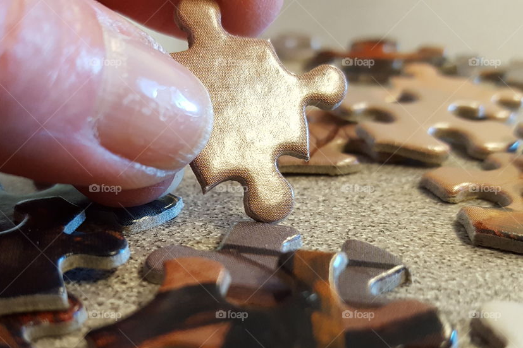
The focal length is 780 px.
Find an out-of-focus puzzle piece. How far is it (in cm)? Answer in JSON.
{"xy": [265, 275], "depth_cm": 6.2}
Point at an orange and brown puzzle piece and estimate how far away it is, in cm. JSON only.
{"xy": [376, 59], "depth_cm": 12.2}
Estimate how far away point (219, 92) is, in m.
0.072
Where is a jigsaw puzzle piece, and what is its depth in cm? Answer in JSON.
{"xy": [4, 204], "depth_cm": 7.3}
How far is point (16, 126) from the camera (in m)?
0.060
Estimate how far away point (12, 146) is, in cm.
6.1
